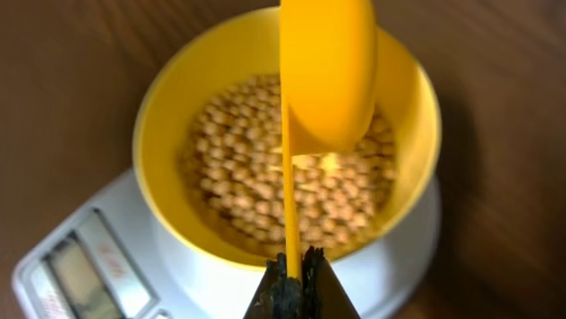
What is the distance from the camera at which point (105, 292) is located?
7.44 inches

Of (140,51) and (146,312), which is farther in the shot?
(140,51)

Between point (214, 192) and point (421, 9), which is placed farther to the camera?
point (421, 9)

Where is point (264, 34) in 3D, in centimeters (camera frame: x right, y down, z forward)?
(-0.9, -6.0, 17.6)

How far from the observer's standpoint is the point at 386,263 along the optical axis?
6.27 inches

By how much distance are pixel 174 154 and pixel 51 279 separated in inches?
4.21

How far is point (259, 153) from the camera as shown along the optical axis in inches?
6.79

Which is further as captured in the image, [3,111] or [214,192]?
[3,111]

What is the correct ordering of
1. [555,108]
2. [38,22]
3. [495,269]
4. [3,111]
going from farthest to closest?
[38,22], [3,111], [555,108], [495,269]

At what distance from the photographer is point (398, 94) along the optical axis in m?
0.157

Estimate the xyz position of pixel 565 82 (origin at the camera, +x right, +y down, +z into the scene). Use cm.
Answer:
(17.9, -4.9, 22.8)

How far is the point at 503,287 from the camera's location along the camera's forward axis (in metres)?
0.182

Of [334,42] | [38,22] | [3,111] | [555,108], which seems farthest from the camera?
[38,22]

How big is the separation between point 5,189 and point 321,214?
0.223m

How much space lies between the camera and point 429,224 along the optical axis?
16.6 cm

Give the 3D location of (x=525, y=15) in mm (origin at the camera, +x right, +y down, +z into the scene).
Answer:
(171, -101, 253)

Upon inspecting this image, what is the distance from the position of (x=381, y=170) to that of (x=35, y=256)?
0.194 meters

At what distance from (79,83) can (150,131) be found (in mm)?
166

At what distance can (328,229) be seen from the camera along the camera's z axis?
15.4cm

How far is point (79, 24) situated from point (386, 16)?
0.252m

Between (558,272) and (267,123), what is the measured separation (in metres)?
0.165

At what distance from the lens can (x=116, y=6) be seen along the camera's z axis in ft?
1.030

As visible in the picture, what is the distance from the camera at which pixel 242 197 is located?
161 mm
